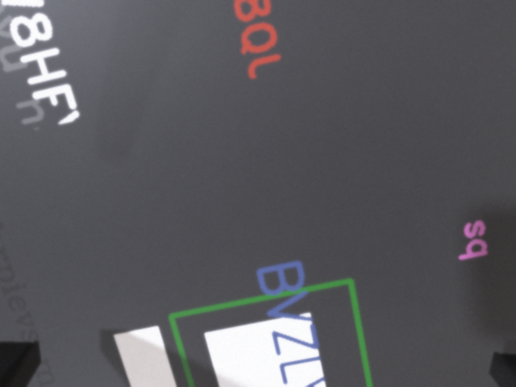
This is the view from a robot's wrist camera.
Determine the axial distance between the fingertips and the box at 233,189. 23 mm.
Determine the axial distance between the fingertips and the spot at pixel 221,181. 23 mm.
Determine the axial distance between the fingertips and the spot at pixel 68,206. 23 mm.
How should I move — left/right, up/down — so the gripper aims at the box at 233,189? 8 mm left; 35 mm up.
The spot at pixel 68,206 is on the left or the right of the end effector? Left.
